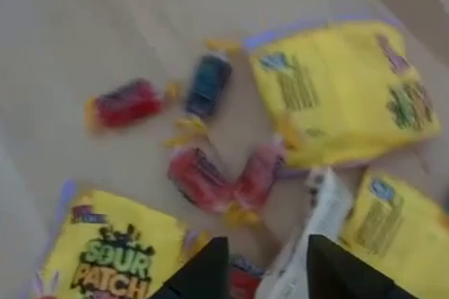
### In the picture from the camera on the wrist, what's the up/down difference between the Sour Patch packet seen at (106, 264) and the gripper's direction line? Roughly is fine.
39 mm down

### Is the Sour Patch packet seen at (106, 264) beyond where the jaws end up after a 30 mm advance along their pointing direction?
yes

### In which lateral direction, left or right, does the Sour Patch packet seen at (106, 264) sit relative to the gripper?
left

